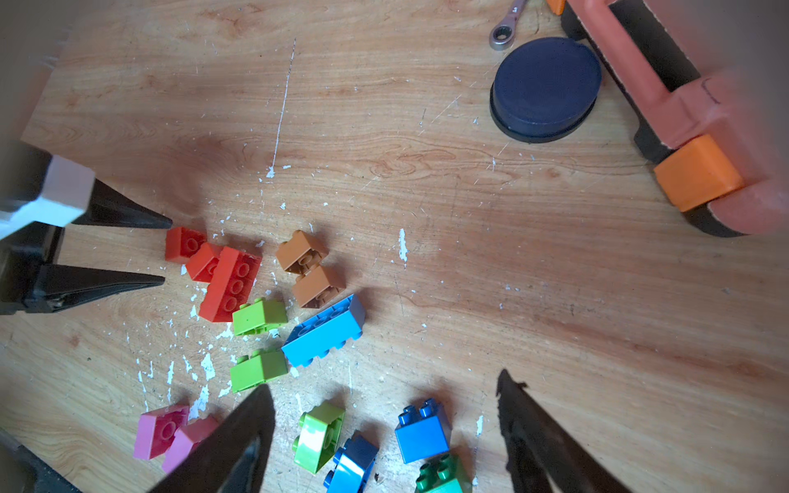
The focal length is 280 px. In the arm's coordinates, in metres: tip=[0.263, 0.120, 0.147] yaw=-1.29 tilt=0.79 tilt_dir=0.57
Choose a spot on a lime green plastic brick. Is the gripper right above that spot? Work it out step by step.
Lime green plastic brick: pixel (321, 422)
Spot straight below the gripper: (435, 358)
Offset right in the picture ≈ -0.082 m
Offset up in the picture ≈ -0.041 m
Picture right, in the arm's axes = (cos(yaw), sin(yaw)) = (cos(-1.29), sin(-1.29)) = (0.277, -0.961)
Picture up, in the arm's axes = (-sin(yaw), cos(yaw)) = (0.961, 0.277)
Move = offset right × picture right + offset up × picture up = -0.082 × (0.277, -0.961) + (-0.041) × (0.961, 0.277) = (-0.062, 0.067) m
New position = tip + move = (0.263, 0.120) + (-0.062, 0.067) = (0.201, 0.187) m
Length of the move = √((-0.062)² + 0.067²) = 0.091 m
Lined up (within 0.02 m)? 0.091 ≥ 0.02, so no
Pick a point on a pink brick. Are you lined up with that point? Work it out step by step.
Pink brick: pixel (160, 423)
Spot straight below the gripper: (435, 358)
Offset right in the picture ≈ -0.243 m
Offset up in the picture ≈ -0.057 m
Picture right, in the arm's axes = (cos(yaw), sin(yaw)) = (cos(-1.29), sin(-1.29)) = (0.277, -0.961)
Picture up, in the arm's axes = (-sin(yaw), cos(yaw)) = (0.961, 0.277)
Move = offset right × picture right + offset up × picture up = -0.243 × (0.277, -0.961) + (-0.057) × (0.961, 0.277) = (-0.122, 0.218) m
New position = tip + move = (0.263, 0.120) + (-0.122, 0.218) = (0.141, 0.338) m
Length of the move = √((-0.122)² + 0.218²) = 0.250 m
Lined up (within 0.02 m)? 0.250 ≥ 0.02, so no
